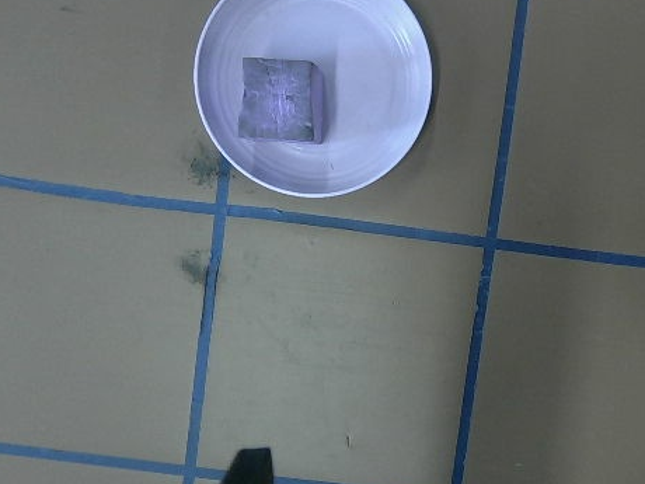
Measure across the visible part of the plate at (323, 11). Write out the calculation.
True size ≈ 19.8 cm
Edge pixels: (195, 77), (431, 77)
Size in the image = 431 - 195 = 236 px
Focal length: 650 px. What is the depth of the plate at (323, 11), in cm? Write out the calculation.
Depth = focal length · true size / size in the image = 650 · 19.8 / 236 = 54.5 cm
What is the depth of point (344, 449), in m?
0.585
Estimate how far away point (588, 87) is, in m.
0.576
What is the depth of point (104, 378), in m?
0.576
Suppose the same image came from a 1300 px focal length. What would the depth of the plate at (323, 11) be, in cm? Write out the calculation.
Depth = focal length · true size / size in the image = 1300 · 19.8 / 236 = 109.1 cm
